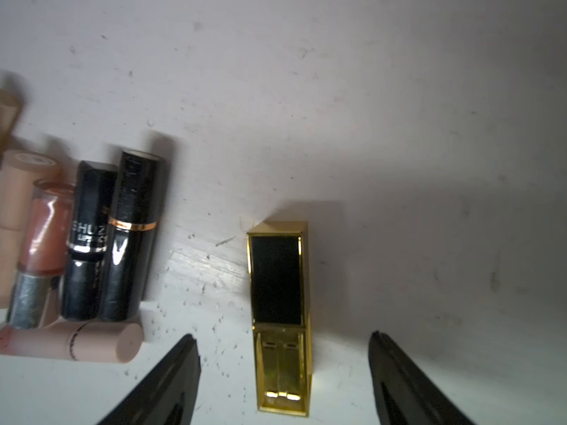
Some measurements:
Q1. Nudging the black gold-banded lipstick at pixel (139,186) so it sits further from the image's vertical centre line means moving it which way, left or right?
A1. left

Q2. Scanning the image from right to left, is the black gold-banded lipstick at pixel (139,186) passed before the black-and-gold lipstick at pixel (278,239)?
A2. no

